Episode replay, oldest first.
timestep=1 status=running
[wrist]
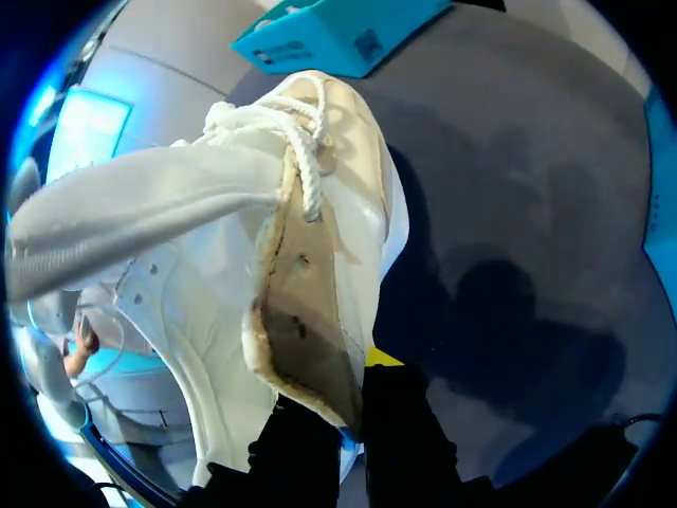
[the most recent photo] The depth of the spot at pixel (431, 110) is 8in.
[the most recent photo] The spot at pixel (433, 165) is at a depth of 7in.
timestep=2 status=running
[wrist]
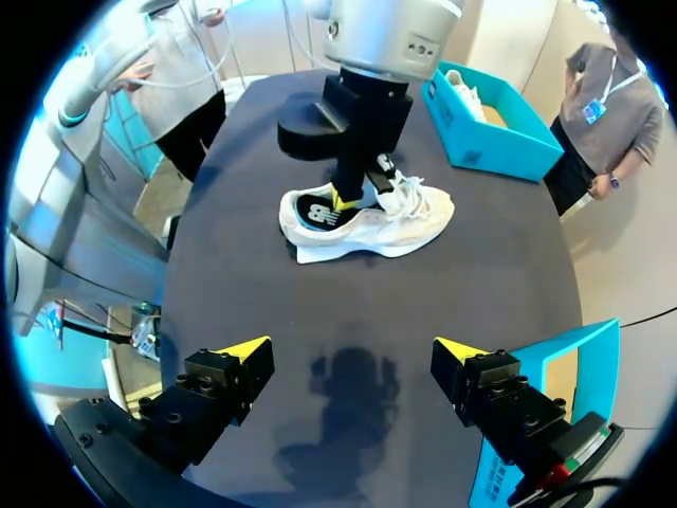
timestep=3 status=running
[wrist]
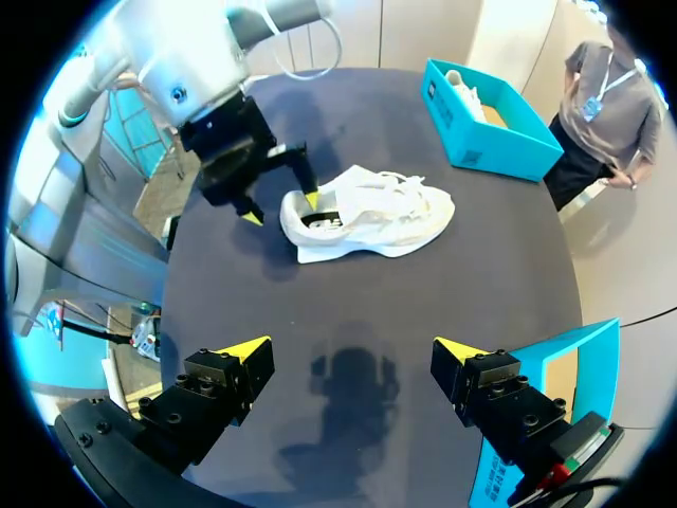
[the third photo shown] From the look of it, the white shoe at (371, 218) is 11in from the camera.
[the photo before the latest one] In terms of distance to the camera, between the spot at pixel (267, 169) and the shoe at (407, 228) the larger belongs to the spot at pixel (267, 169).
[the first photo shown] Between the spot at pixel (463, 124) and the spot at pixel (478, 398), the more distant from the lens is the spot at pixel (463, 124).
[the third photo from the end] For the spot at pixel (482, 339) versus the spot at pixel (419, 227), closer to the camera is the spot at pixel (482, 339).
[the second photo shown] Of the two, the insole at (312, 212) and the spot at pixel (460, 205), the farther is the spot at pixel (460, 205).
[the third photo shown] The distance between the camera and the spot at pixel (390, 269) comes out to 14in.
